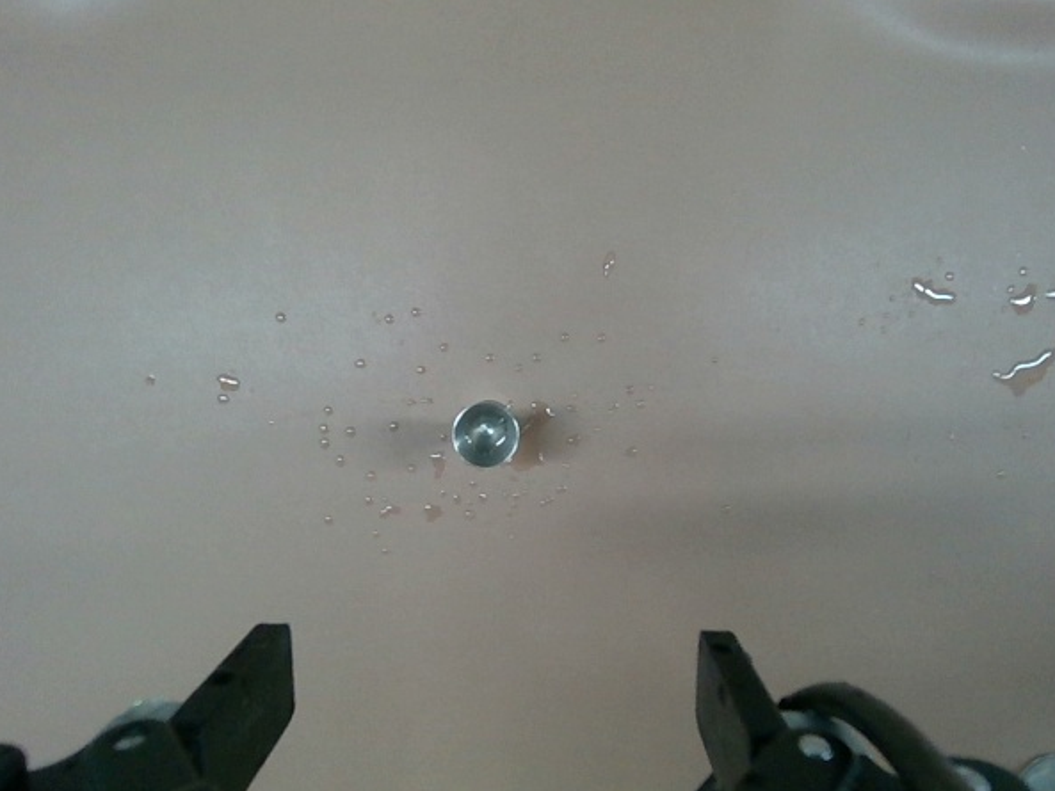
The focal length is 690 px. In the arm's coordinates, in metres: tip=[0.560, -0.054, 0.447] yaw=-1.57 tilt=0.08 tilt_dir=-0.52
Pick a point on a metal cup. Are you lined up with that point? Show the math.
Metal cup: at (486, 434)
Going straight down, the gripper lands at: (508, 466)
Error right in the image ≈ -0.018 m
Error up in the image ≈ 0.030 m
Image right, in the arm's axes = (cos(yaw), sin(yaw)) = (cos(-1.57), sin(-1.57)) = (0.001, -1.000)
Image up, in the arm's axes = (-sin(yaw), cos(yaw)) = (1.000, 0.001)
Move = error right · image right + error up · image up = -0.018 · (0.001, -1.000) + 0.030 · (1.000, 0.001) = (0.030, 0.018) m
Goal = tip + move = (0.560, -0.054) + (0.030, 0.018) = (0.590, -0.036) m
Length of the move = √(0.030² + 0.018²) = 0.035 m
Lined up (within 0.02 m)? 0.035 ≥ 0.02, so no
